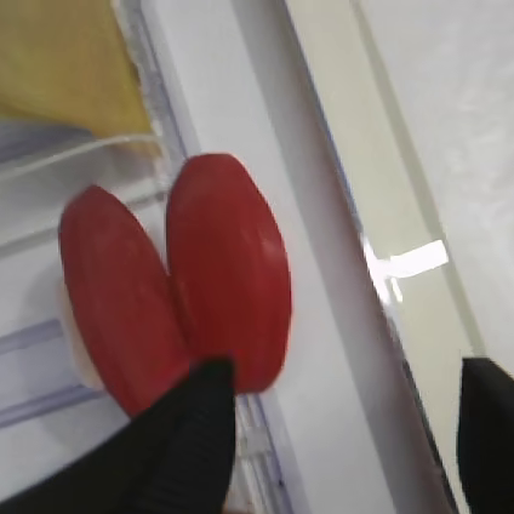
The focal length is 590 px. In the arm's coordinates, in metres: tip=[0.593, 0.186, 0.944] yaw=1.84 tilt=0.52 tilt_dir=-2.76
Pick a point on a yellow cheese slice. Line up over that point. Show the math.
Yellow cheese slice: pixel (53, 61)
Where the gripper would land: (363, 374)
Gap right in the image: about -0.102 m
Gap up in the image: about 0.107 m
Image right, in the arm's axes = (cos(yaw), sin(yaw)) = (cos(1.84), sin(1.84)) = (-0.266, 0.964)
Image up, in the arm's axes = (-sin(yaw), cos(yaw)) = (-0.964, -0.266)
Move = gap right * image right + gap up * image up = -0.102 * (-0.266, 0.964) + 0.107 * (-0.964, -0.266) = (-0.076, -0.127) m
Goal = tip + move = (0.593, 0.186) + (-0.076, -0.127) = (0.517, 0.059) m
Length of the move = sqrt((-0.076)^2 + (-0.127)^2) = 0.148 m
Lined up to begin with (within 0.02 m)? 0.148 >= 0.02, so no
